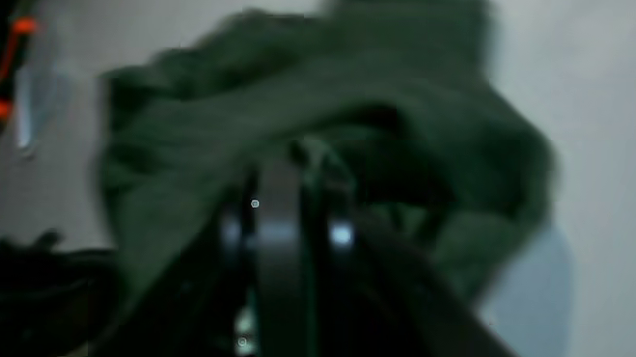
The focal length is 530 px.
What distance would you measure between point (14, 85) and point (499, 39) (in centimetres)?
55.6

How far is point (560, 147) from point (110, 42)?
14.11 inches

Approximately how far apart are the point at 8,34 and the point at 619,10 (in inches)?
25.70

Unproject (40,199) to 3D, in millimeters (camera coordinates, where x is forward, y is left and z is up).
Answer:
(452, 240, -19)

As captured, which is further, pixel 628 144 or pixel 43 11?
pixel 43 11

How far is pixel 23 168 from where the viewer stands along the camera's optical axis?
501mm

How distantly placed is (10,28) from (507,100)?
2.073 feet

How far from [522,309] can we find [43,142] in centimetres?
44.9

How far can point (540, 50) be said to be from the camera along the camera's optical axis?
0.562ft

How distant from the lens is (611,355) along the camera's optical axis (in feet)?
0.447

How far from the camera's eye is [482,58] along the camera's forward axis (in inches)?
7.27

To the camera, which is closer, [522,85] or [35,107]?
[522,85]

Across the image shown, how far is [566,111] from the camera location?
16.1cm

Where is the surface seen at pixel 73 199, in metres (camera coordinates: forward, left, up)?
(0.400, 0.187, -0.017)

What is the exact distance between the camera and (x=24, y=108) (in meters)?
0.538

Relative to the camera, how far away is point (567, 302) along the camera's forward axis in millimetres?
147

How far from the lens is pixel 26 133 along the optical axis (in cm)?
51.3

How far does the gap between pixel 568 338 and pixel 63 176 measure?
39.8 cm

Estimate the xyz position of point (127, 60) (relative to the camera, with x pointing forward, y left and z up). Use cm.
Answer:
(38.6, 13.6, 8.3)

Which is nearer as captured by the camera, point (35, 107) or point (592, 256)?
point (592, 256)

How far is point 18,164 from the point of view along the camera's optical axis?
1.684ft
